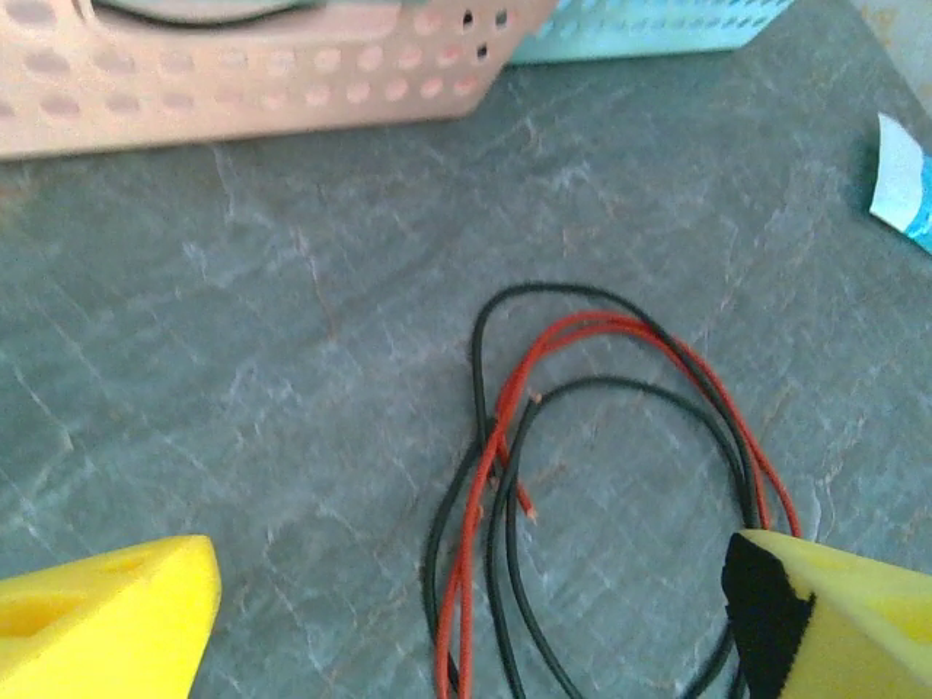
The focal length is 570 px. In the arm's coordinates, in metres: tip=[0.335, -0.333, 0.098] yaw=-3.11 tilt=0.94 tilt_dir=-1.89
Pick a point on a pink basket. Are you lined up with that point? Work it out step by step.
Pink basket: at (95, 79)
Going straight down, the gripper lands at: (349, 578)
Error right in the picture ≈ -0.084 m
Error up in the picture ≈ 0.120 m
Picture right, in the arm's axes = (cos(yaw), sin(yaw)) = (cos(-3.11), sin(-3.11)) = (-1.000, -0.032)
Picture up, in the arm's axes = (-sin(yaw), cos(yaw)) = (0.032, -1.000)
Move = error right · picture right + error up · picture up = -0.084 · (-1.000, -0.032) + 0.120 · (0.032, -1.000) = (0.088, -0.117) m
Target = tip + move = (0.335, -0.333) + (0.088, -0.117) = (0.423, -0.450) m
Length of the move = √(0.088² + (-0.117)²) = 0.146 m
Lined up (within 0.02 m)? 0.146 ≥ 0.02, so no
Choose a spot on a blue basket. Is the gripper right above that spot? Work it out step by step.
Blue basket: at (587, 29)
Going straight down, the gripper lands at: (349, 578)
Error right in the picture ≈ 0.085 m
Error up in the picture ≈ 0.230 m
Picture right, in the arm's axes = (cos(yaw), sin(yaw)) = (cos(-3.11), sin(-3.11)) = (-1.000, -0.032)
Picture up, in the arm's axes = (-sin(yaw), cos(yaw)) = (0.032, -1.000)
Move = error right · picture right + error up · picture up = 0.085 · (-1.000, -0.032) + 0.230 · (0.032, -1.000) = (-0.078, -0.233) m
Target = tip + move = (0.335, -0.333) + (-0.078, -0.233) = (0.257, -0.566) m
Length of the move = √((-0.078)² + (-0.233)²) = 0.246 m
Lined up (within 0.02 m)? 0.246 ≥ 0.02, so no
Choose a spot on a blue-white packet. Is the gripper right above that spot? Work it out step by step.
Blue-white packet: at (900, 203)
Going straight down, the gripper lands at: (349, 578)
Error right in the picture ≈ 0.308 m
Error up in the picture ≈ 0.205 m
Picture right, in the arm's axes = (cos(yaw), sin(yaw)) = (cos(-3.11), sin(-3.11)) = (-1.000, -0.032)
Picture up, in the arm's axes = (-sin(yaw), cos(yaw)) = (0.032, -1.000)
Move = error right · picture right + error up · picture up = 0.308 · (-1.000, -0.032) + 0.205 · (0.032, -1.000) = (-0.301, -0.215) m
Target = tip + move = (0.335, -0.333) + (-0.301, -0.215) = (0.034, -0.548) m
Length of the move = √((-0.301)² + (-0.215)²) = 0.370 m
Lined up (within 0.02 m)? 0.370 ≥ 0.02, so no
